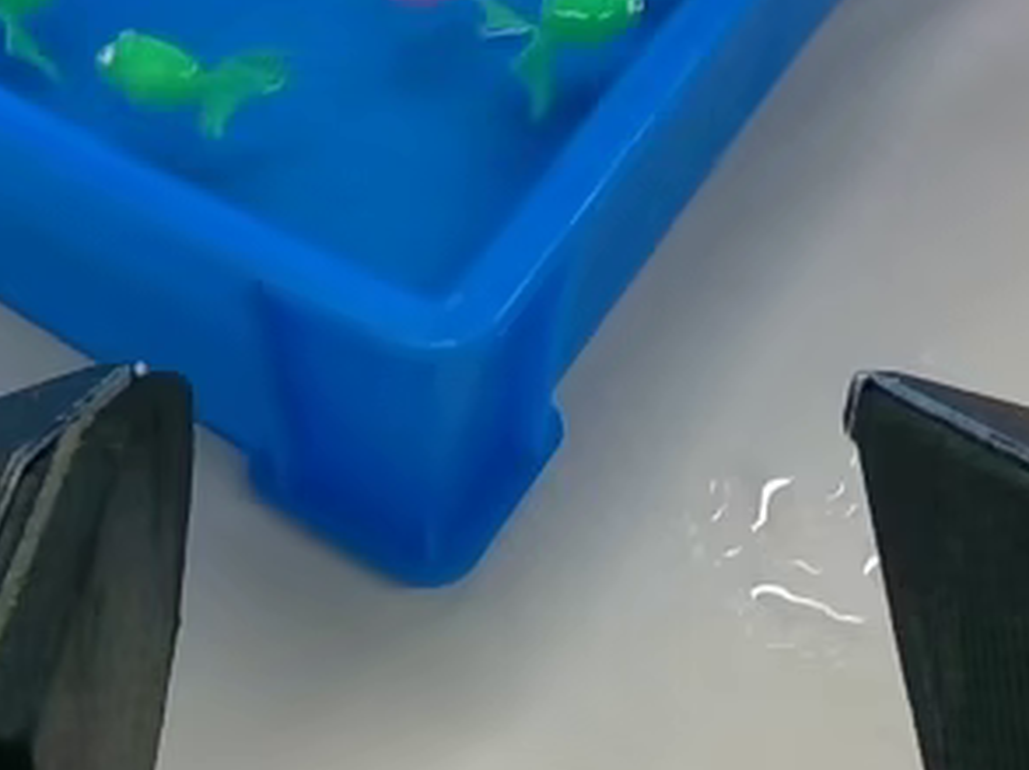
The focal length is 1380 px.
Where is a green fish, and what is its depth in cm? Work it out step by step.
Position in the image: (141, 64)
Edge pixels: (103, 74), (252, 97)
Size in the image = √((252 - 103)² + (97 - 74)²) = 151 px
Actual size ≈ 2.9 cm
Depth = focal length × actual size / size in the image = 1380 × 2.9 / 151 = 26.5 cm
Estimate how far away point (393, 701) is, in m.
0.204
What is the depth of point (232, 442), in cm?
22.7
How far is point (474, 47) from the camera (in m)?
0.278
